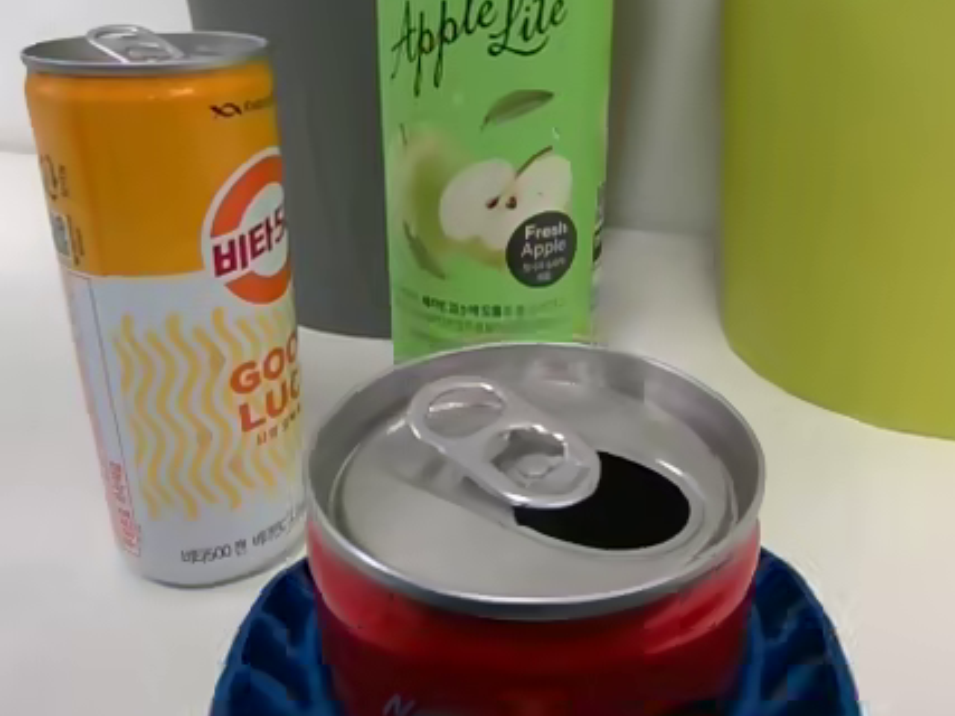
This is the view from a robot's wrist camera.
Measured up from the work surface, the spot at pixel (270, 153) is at 4.3 inches.
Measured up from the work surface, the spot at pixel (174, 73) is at 5.1 inches.
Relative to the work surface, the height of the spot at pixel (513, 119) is 4.5 inches.
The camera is 6.4 inches above the work surface.
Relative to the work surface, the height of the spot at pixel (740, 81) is 4.2 inches.
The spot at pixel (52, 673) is 0.0 inches above the work surface.
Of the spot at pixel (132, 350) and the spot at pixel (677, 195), the spot at pixel (677, 195) is lower.
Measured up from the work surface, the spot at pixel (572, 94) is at 4.7 inches.
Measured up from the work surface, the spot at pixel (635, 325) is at 0.0 inches.
